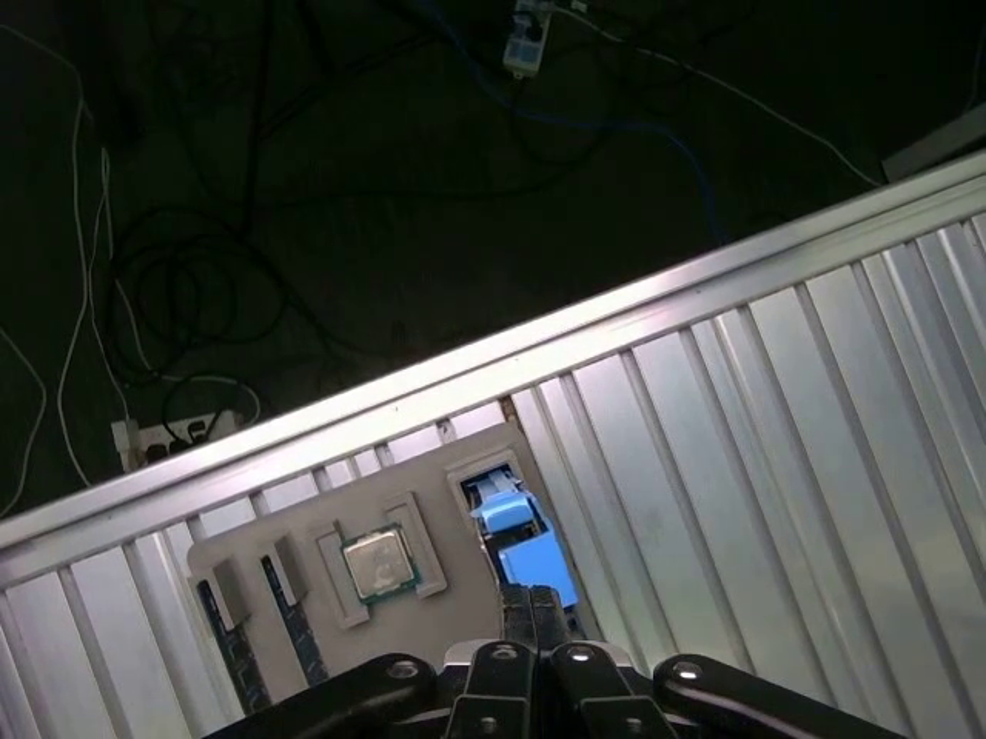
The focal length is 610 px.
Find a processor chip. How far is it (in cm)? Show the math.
Location: (378, 561)
Edge pixels: (368, 534), (390, 593)
Apparent size = √((390 - 368)² + (593 - 534)²) = 63 px
True size ≈ 3.6 cm
Distance from the camera = focal length · true size / apparent size = 610 · 3.6 / 63 = 34.9 cm
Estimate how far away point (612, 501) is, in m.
0.37
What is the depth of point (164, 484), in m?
0.36
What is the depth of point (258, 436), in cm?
36.0
